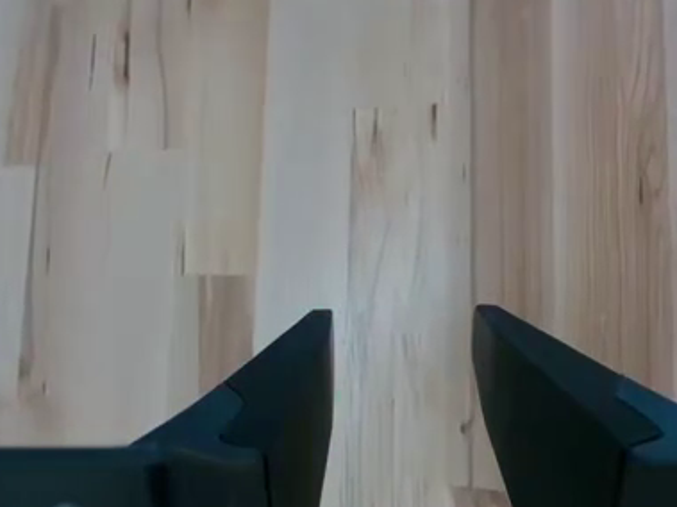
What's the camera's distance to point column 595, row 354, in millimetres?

229 mm

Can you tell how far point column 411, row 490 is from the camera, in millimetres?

245 mm

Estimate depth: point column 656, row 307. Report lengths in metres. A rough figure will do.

0.22 m

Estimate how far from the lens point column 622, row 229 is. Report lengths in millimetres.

229 mm

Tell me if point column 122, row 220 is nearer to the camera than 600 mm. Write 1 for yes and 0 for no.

1

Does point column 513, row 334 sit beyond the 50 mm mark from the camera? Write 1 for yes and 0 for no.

1

